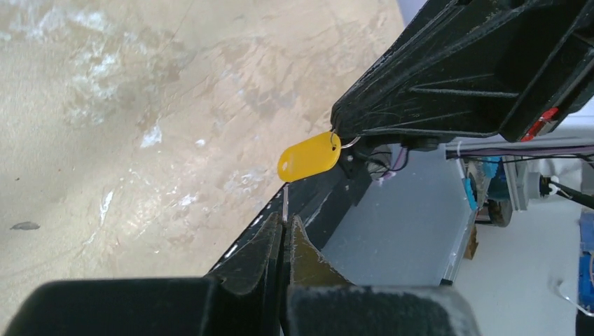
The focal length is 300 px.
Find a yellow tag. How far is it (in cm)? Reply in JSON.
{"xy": [310, 157], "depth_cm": 15.5}
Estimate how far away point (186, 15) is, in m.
0.297
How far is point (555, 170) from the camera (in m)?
1.235
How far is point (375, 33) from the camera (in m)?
0.545
